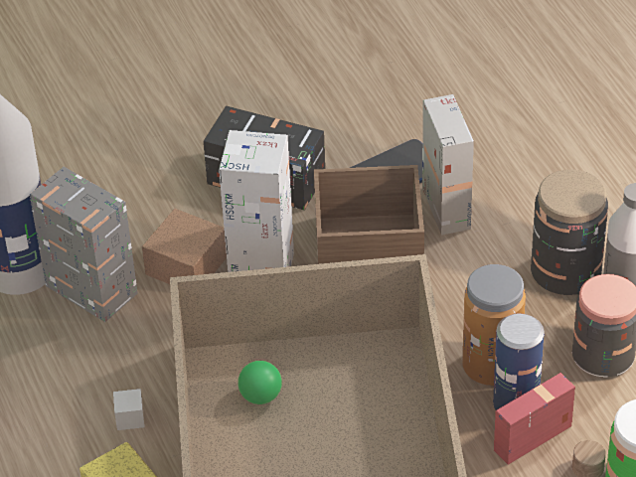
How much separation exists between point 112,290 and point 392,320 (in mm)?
339

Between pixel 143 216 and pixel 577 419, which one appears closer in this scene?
pixel 577 419

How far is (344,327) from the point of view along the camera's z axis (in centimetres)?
253.4

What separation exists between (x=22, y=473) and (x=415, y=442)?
451 mm

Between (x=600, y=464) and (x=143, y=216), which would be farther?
(x=143, y=216)

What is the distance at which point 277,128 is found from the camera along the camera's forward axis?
8.815ft

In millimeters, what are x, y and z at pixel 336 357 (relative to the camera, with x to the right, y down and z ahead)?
(22, 142, 2516)

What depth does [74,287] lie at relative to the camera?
2568mm

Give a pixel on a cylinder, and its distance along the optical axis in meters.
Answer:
(588, 459), 2.366 meters

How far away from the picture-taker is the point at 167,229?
2.60 metres

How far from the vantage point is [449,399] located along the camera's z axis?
2315 millimetres

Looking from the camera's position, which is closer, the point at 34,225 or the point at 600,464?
the point at 600,464

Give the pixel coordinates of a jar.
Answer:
(605, 326)

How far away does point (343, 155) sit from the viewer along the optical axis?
2762 mm

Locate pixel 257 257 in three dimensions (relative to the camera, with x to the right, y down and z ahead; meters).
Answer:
(-0.073, 0.023, 2.556)

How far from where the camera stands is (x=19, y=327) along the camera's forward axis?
256.8 cm

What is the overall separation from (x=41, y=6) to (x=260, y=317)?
0.72 meters

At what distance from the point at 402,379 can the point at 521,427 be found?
0.602ft

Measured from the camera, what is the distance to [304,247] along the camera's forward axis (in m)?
2.65
